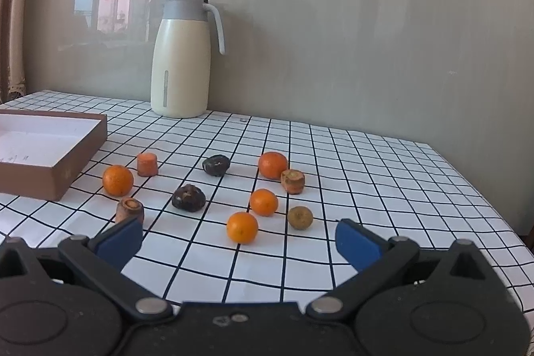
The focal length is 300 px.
From the camera's spot, on which side of the brownish small fruit seen at [300, 217] should I tell someone to look for the dark wrinkled fruit seen at [188, 197], right or left?
Left
If the wrist camera were aimed at the dark wrinkled fruit seen at [188, 197], which way should it pan to aim at the brownish small fruit seen at [300, 217], left or right?
Right
